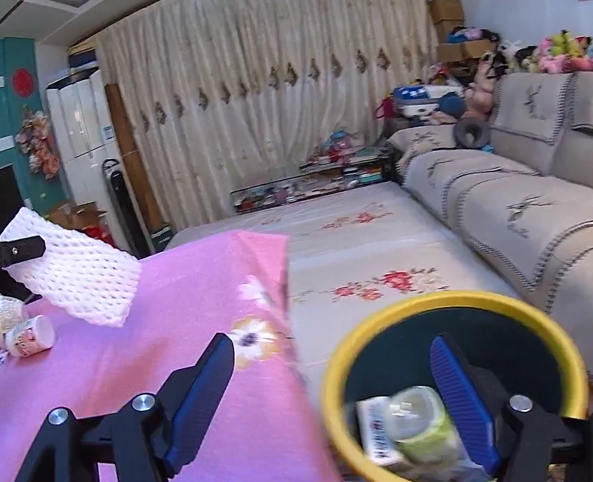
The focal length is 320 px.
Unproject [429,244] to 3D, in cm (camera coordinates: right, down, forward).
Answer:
(60.5, 1.3, 138.1)

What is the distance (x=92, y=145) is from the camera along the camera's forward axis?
2171mm

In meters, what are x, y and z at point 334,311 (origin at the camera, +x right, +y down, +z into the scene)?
(0.134, 0.253, 1.129)

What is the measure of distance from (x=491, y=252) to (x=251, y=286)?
0.99m

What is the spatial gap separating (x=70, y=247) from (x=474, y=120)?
2175mm

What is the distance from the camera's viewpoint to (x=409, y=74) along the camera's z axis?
242.1 cm

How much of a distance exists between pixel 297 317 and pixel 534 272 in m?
0.82

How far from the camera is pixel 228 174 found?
2.83 m

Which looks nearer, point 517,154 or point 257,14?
point 517,154

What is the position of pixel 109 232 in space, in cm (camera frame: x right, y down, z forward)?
(-150.3, -8.6, 225.6)

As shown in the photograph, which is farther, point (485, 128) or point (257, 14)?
point (257, 14)

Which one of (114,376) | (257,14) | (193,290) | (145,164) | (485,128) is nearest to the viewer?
(114,376)

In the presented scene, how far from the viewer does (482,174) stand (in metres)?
1.25

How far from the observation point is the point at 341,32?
2.29 meters

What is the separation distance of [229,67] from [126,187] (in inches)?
51.88

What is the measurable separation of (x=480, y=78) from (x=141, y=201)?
9.367 ft

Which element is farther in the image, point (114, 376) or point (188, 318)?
point (188, 318)

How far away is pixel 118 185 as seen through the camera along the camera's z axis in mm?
2190

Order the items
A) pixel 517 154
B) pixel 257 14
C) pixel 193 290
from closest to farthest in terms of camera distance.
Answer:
pixel 193 290, pixel 517 154, pixel 257 14

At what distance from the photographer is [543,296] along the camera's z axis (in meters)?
0.69

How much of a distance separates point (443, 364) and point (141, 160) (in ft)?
10.16

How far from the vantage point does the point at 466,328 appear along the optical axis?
31.1 centimetres

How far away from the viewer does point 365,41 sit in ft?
7.58
